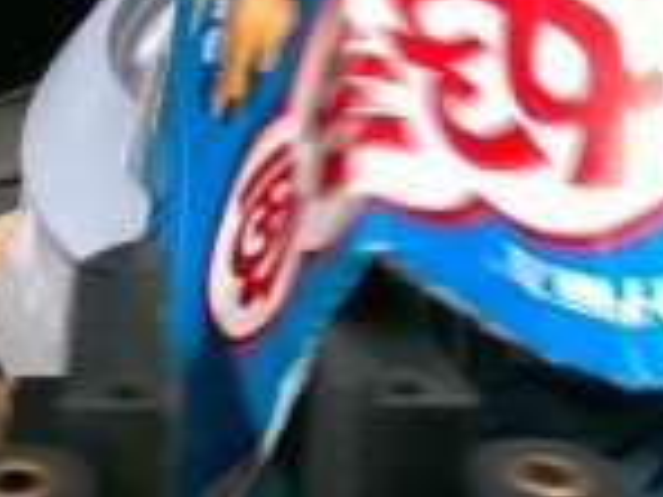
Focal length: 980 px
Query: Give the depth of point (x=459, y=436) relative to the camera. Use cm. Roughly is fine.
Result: Point (x=459, y=436) sits about 8 centimetres away.
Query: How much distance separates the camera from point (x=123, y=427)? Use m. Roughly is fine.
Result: Roughly 0.08 metres from the viewpoint.
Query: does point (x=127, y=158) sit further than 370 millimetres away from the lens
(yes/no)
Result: No
